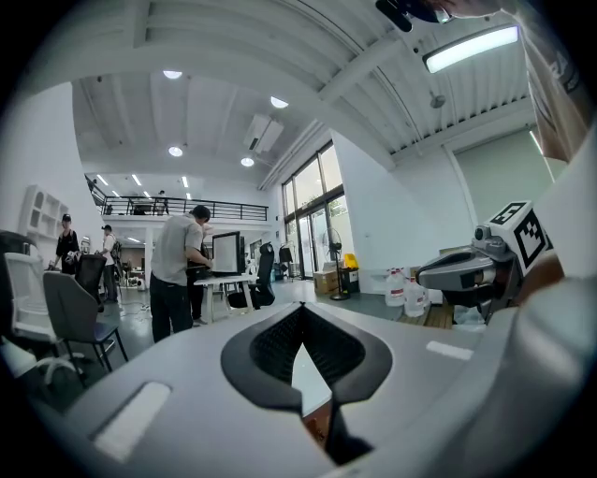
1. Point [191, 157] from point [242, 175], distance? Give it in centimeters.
213 centimeters.
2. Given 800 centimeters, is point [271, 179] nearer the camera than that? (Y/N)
Y.
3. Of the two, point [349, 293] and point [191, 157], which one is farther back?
Point [191, 157].
